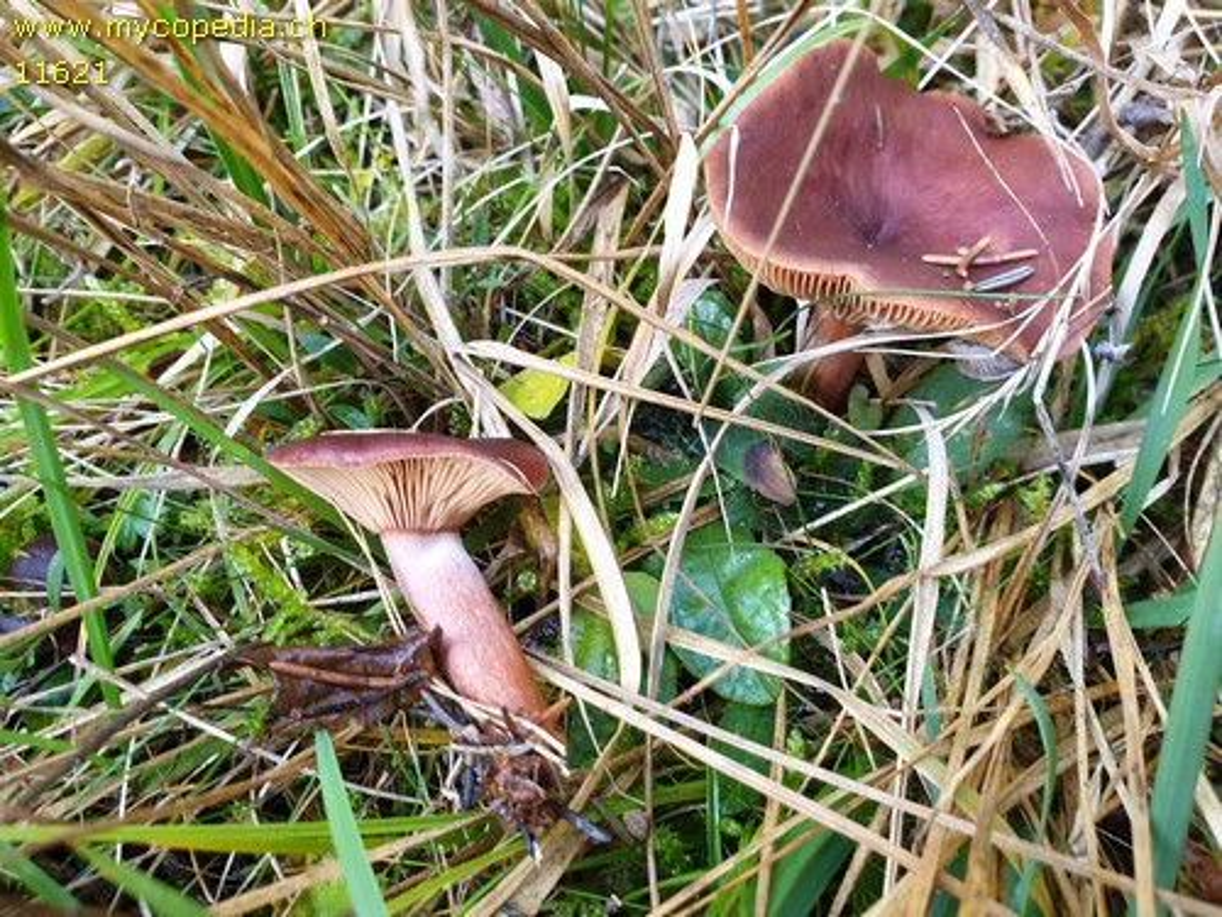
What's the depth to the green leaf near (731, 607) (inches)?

8.9 in

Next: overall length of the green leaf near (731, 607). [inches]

1.3 in

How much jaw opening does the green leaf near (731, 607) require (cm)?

2.1 cm

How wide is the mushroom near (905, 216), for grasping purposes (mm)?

76 mm

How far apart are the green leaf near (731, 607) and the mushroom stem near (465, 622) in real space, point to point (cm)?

4.7 cm

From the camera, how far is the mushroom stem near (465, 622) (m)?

0.217 m

